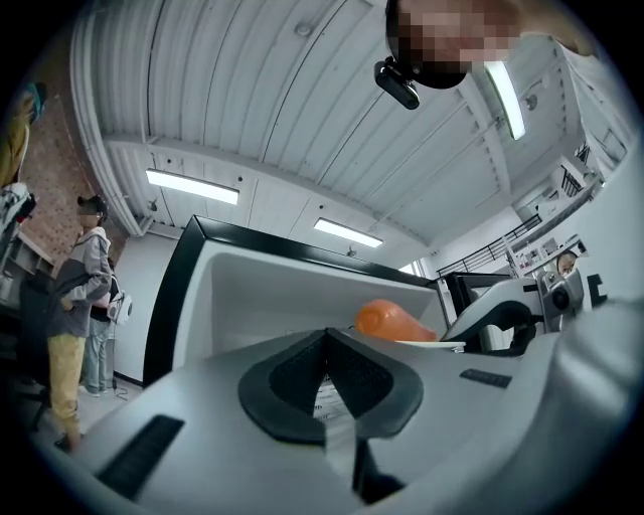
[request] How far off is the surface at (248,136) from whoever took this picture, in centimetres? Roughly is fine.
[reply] approx. 128 centimetres
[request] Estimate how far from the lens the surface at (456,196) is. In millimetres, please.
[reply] approx. 2018 millimetres
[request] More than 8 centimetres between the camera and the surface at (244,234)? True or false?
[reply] true
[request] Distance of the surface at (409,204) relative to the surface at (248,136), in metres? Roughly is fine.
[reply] approx. 2.45 metres
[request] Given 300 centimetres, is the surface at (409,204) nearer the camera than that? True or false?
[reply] true
